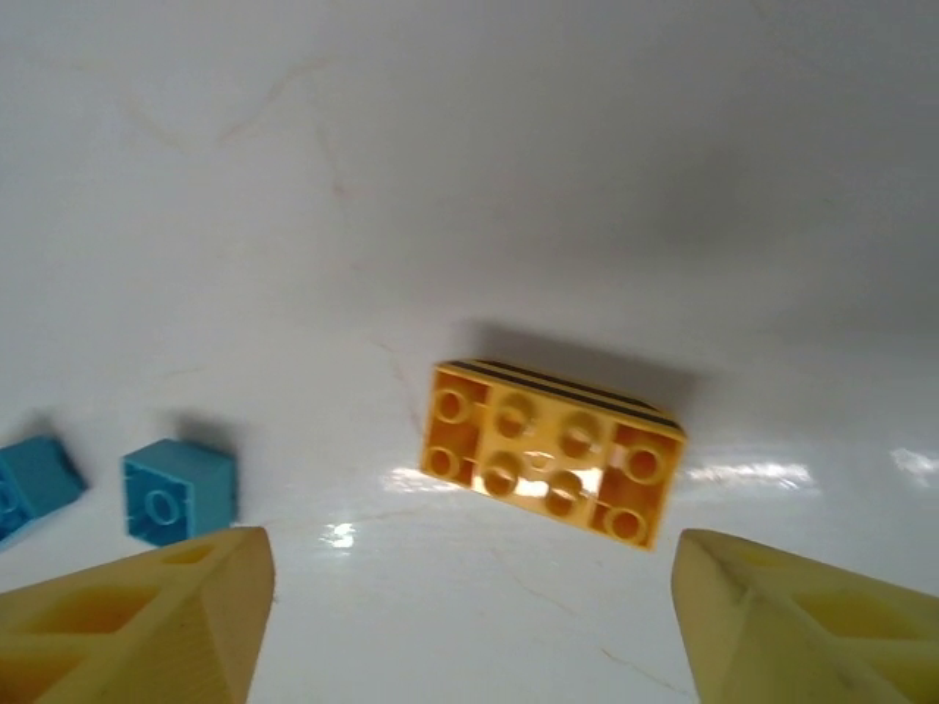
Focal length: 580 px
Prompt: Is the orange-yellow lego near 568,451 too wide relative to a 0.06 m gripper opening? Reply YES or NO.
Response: NO

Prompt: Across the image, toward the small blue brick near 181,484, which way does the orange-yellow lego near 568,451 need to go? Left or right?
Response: Left

